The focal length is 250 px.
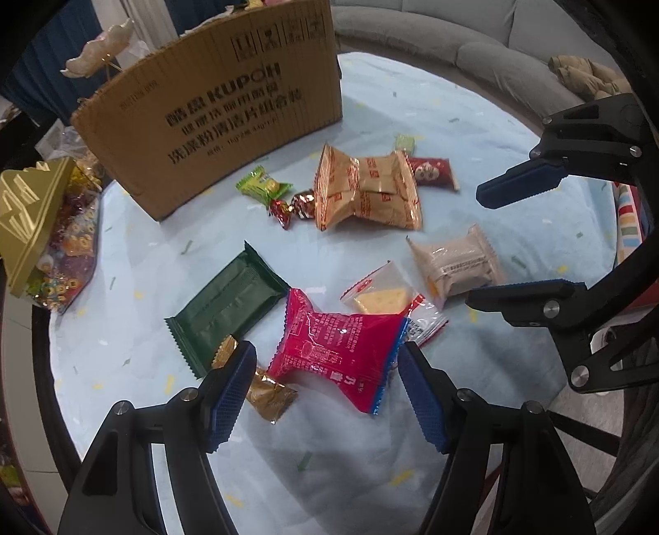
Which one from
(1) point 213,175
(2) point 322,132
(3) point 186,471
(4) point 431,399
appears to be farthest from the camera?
(2) point 322,132

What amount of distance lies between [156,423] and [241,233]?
15.8cm

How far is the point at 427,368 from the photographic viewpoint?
91 mm

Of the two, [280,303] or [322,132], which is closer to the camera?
[280,303]

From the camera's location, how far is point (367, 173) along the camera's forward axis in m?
0.156

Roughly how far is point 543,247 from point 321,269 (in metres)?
0.191

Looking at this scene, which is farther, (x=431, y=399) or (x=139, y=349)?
(x=139, y=349)

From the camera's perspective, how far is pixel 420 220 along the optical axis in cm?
17.4

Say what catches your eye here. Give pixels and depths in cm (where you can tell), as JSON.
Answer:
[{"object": "light blue tablecloth", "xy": [412, 115], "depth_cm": 23.7}, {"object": "gold-lidded candy container", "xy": [37, 231]}, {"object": "dark green packet", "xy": [230, 309], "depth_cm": 16.0}, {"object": "red packet", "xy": [337, 342], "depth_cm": 12.5}, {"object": "gold packet", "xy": [263, 391], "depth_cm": 13.6}, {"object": "grey sofa", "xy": [473, 45]}]

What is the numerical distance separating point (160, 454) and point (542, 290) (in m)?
0.254

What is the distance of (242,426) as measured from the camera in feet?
0.448

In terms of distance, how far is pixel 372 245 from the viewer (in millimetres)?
176

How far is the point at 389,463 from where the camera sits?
11.8 centimetres

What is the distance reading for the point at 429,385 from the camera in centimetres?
8.1

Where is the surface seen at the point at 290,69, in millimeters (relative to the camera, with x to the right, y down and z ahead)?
(-31, -181, 161)

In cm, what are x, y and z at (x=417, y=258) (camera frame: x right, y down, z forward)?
(5.7, -1.3, 15.2)

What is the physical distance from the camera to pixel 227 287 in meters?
0.166

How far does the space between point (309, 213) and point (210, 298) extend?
0.094 m
